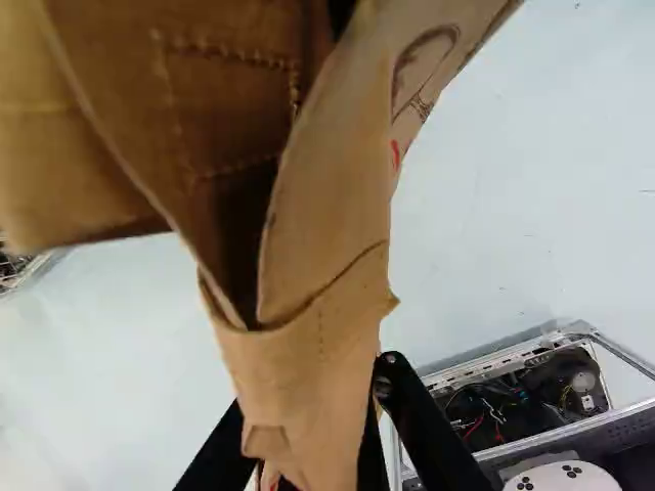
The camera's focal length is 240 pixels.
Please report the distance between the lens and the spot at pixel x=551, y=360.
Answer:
603 millimetres.
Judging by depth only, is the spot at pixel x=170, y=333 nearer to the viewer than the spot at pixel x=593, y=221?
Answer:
No.
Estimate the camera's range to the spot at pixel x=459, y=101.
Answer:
616 millimetres.
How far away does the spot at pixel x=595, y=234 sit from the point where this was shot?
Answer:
628 millimetres.
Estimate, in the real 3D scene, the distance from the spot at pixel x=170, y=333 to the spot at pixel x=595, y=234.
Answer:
1349 millimetres.
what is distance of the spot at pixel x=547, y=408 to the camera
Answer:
578 millimetres.
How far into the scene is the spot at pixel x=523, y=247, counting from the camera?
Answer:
661 millimetres.
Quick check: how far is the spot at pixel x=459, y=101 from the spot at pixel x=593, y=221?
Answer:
467 millimetres.
